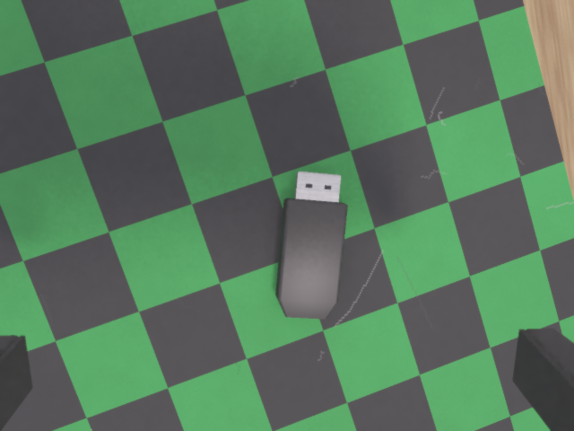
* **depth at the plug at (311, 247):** 0.171 m
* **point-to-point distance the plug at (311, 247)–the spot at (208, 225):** 0.034 m
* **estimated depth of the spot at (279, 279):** 0.172 m
